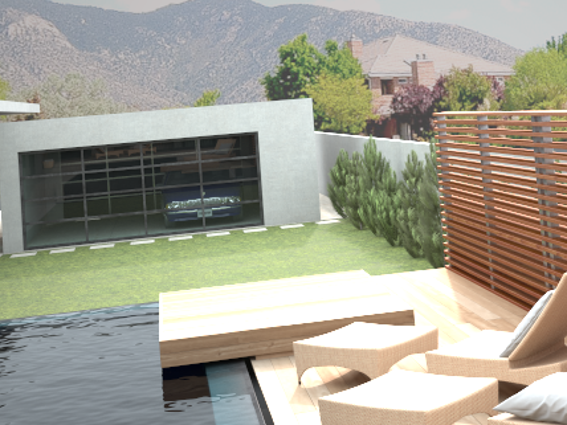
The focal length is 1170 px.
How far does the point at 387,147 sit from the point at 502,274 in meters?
12.6

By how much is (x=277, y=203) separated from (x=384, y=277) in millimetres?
13909

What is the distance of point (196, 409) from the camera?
27.1 feet

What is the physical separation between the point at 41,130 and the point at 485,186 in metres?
16.7

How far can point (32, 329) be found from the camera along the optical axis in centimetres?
1216

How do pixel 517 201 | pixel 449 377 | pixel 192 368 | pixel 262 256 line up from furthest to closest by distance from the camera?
pixel 262 256 → pixel 517 201 → pixel 192 368 → pixel 449 377

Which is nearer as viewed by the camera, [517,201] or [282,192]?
[517,201]

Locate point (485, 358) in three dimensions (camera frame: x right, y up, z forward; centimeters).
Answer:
(127, -91, 748)

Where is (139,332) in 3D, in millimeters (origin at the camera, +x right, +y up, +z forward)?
(-1289, -1072, 11354)

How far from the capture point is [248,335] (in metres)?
9.53

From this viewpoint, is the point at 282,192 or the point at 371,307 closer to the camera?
the point at 371,307

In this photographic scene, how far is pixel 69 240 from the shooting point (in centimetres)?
2665

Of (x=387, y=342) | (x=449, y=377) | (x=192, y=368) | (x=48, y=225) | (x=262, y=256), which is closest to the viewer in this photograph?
(x=449, y=377)

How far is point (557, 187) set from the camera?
918 cm

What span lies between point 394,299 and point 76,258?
14.7m

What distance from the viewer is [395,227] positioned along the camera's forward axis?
20532mm

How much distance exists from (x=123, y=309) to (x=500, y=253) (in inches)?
159

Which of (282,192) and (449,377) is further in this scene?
(282,192)

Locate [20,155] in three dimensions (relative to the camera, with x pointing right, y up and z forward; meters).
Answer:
(-5.62, 1.29, 26.38)

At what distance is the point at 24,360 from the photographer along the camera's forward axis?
10616 millimetres

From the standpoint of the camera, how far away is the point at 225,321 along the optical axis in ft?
32.9

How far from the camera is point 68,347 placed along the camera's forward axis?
36.1 ft

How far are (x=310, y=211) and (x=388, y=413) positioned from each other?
20.4m
